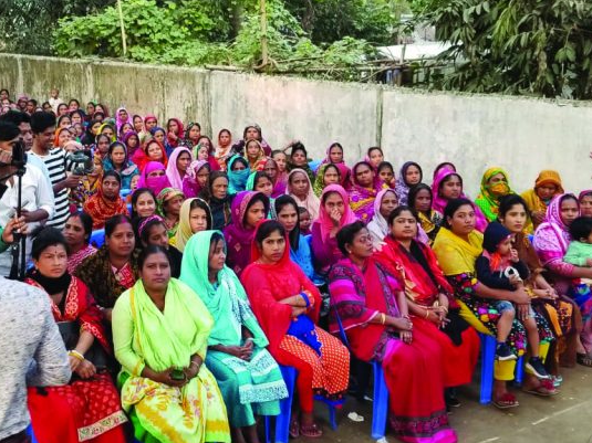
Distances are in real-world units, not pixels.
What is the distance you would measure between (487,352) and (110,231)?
8.50ft

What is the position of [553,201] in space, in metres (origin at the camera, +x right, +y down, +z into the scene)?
(1.97, -0.15, 6.46)

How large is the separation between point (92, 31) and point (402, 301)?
1189 centimetres

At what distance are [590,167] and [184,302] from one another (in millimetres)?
4622

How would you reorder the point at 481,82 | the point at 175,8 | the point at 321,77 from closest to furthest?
1. the point at 481,82
2. the point at 321,77
3. the point at 175,8

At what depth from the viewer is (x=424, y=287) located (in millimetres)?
5467

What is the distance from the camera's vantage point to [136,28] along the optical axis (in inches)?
599

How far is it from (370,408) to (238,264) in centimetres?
132

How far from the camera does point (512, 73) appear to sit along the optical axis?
365 inches

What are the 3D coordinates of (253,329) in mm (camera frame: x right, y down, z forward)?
(-250, 640, 4844)

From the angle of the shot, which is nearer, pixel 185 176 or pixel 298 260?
pixel 298 260

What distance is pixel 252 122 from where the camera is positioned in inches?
456

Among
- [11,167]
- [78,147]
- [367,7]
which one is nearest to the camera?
[11,167]

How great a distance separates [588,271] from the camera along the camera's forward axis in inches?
234

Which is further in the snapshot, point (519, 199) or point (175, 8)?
point (175, 8)

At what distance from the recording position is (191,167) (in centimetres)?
768

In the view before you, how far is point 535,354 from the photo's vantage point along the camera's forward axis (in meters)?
5.58

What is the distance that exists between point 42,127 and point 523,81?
5.52 meters

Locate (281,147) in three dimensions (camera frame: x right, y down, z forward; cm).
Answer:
(-20, -101, 1116)

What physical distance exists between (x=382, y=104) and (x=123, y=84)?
6.00m

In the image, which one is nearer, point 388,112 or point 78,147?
point 78,147

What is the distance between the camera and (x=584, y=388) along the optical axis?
19.0 feet

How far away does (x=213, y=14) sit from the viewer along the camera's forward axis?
656 inches
